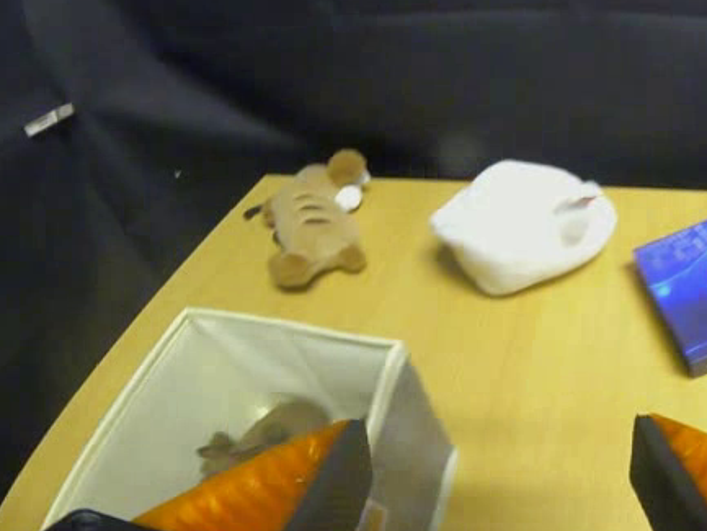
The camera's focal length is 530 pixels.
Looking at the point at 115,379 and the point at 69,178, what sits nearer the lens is the point at 115,379.
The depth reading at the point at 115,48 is 90.5 centimeters.
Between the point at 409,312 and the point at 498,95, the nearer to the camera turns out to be the point at 409,312.
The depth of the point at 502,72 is 68.2 centimeters.
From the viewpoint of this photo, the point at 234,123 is 96.3 centimeters away.
